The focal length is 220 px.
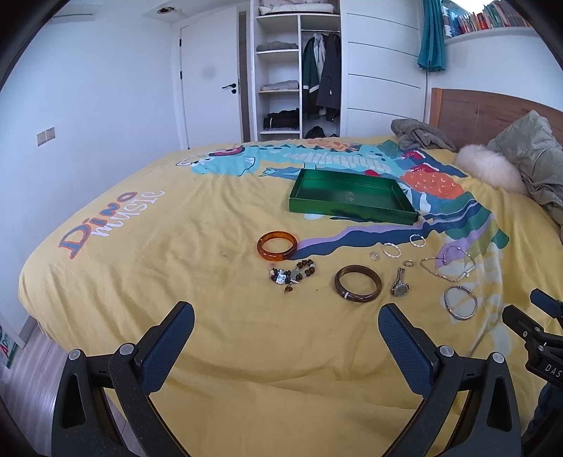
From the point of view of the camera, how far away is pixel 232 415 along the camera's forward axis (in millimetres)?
165

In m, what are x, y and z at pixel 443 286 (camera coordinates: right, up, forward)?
(0.270, -0.081, 0.296)

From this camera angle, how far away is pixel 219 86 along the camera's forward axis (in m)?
1.761

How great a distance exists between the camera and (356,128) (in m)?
1.538

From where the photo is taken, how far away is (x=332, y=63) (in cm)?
127.6

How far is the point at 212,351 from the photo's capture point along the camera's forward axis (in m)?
0.236

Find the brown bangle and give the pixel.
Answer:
(358, 283)

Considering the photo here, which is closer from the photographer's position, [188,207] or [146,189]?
[188,207]

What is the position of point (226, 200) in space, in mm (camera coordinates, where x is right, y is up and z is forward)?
(-159, 104, 556)

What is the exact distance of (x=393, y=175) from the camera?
69.2 cm

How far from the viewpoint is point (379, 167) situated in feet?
2.444

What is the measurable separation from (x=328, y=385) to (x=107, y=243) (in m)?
0.543

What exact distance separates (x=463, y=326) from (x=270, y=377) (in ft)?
0.955

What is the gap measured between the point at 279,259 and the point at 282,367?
193mm

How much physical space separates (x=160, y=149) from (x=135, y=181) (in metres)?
1.561

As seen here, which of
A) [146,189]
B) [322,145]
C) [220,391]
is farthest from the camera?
[322,145]

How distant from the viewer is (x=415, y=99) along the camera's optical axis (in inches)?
50.37

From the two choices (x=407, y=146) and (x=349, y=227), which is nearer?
(x=349, y=227)

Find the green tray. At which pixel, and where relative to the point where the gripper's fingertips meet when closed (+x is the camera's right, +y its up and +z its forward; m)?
(352, 197), offset (0.179, 0.150, 0.433)
